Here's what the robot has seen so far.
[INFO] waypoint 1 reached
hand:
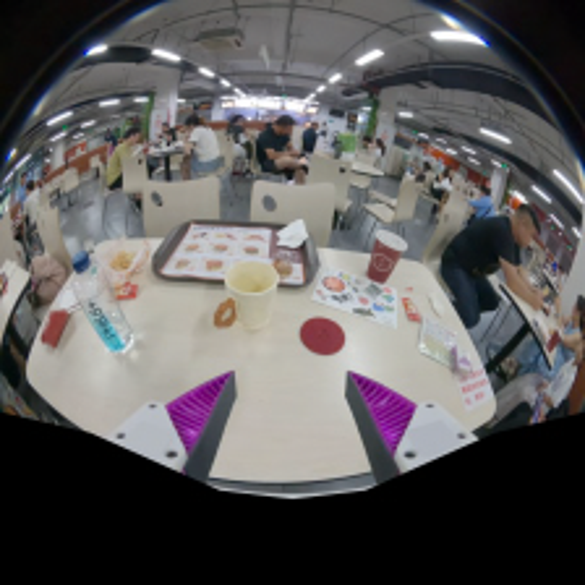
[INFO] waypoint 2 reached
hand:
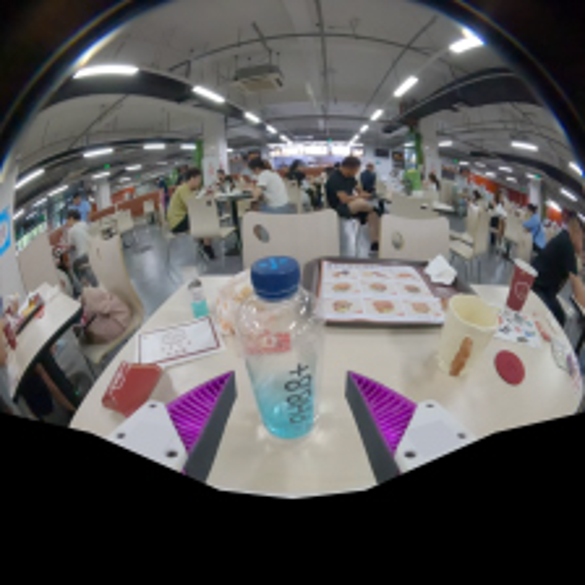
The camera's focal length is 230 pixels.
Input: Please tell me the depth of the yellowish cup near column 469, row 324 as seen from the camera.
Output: The yellowish cup near column 469, row 324 sits about 226 millimetres away.
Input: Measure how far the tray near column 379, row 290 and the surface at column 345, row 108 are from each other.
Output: That's roughly 7379 millimetres.
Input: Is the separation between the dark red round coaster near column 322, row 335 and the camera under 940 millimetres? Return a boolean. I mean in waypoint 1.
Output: true
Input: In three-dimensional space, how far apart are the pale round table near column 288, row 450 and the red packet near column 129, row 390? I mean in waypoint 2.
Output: They're about 233 millimetres apart.
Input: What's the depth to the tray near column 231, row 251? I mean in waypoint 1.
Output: I'd say 587 millimetres.
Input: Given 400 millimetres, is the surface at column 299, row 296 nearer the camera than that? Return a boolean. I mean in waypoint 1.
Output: false
